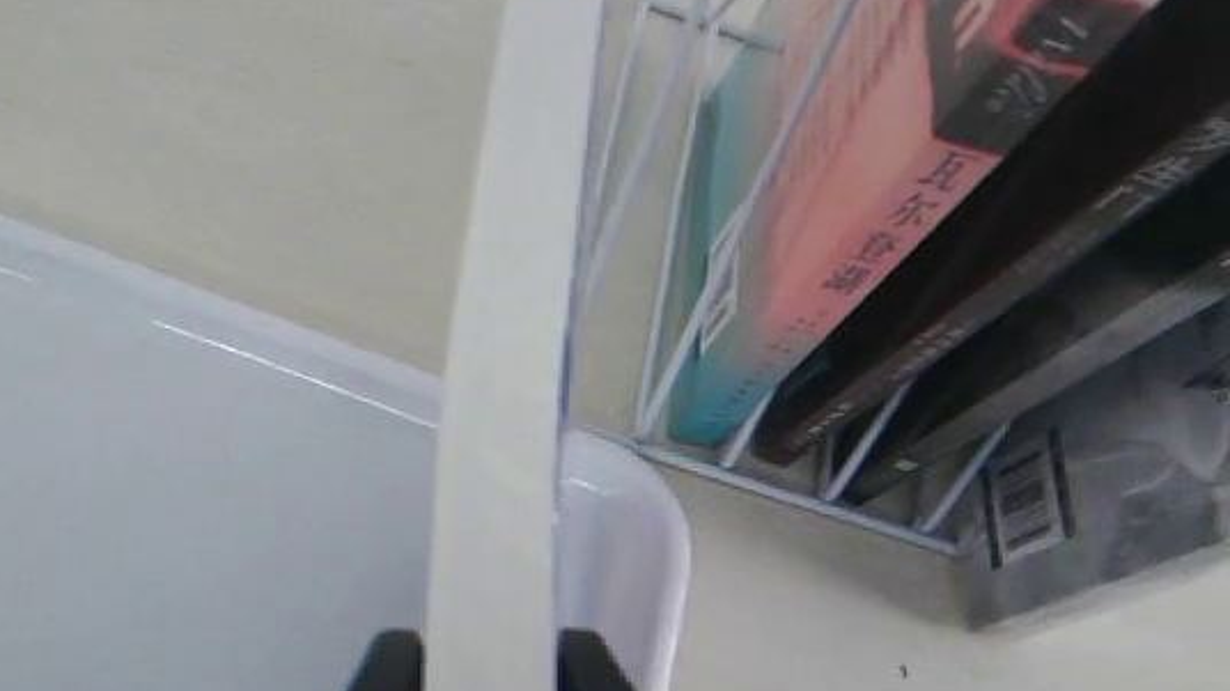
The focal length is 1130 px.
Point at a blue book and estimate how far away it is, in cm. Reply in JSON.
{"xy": [508, 370], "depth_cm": 10.0}
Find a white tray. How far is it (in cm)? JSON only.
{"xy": [40, 602], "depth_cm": 29.4}
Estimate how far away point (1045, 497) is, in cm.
32.1
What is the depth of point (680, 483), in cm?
35.1
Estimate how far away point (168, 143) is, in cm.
36.7
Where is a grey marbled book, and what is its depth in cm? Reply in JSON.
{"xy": [1139, 464], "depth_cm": 29.0}
